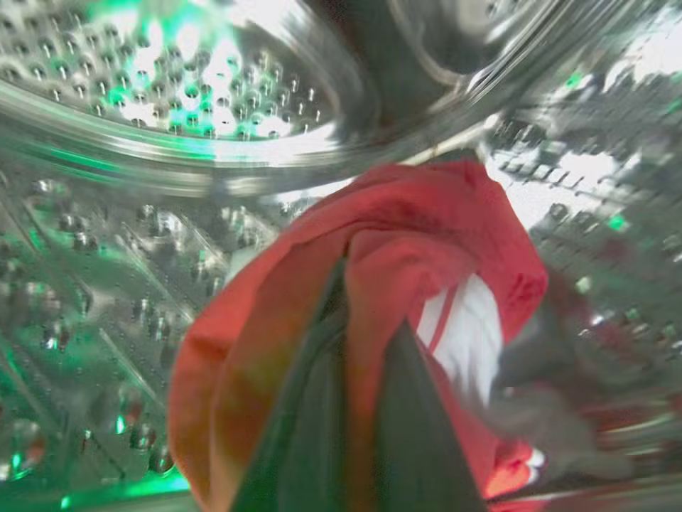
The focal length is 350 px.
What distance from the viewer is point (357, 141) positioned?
33.9cm

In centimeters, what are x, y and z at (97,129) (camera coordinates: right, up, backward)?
(-20.0, 10.5, -29.5)

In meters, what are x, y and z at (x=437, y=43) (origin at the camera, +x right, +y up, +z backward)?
(0.077, 0.170, -0.268)

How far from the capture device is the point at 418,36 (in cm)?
26.1

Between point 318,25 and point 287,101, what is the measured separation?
7.4 cm

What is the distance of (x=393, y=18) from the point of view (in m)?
0.25

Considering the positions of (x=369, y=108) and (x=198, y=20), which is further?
(x=369, y=108)

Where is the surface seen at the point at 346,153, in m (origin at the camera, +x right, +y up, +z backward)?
(0.005, 0.101, -0.342)

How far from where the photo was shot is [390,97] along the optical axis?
12.03 inches

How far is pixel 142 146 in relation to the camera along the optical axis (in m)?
0.31

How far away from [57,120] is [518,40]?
370mm

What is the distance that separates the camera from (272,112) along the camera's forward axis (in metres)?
0.32

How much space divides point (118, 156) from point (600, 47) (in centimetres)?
38.8

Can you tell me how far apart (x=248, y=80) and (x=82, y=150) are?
14.4cm

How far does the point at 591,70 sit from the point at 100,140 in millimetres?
391

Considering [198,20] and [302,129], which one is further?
[302,129]

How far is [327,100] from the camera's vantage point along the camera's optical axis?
1.019ft

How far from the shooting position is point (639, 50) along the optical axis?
0.715 ft

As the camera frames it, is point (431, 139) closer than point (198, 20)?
No

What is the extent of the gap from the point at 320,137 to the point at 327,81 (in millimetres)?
58

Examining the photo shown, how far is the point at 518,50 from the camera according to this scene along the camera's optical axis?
26.5 cm
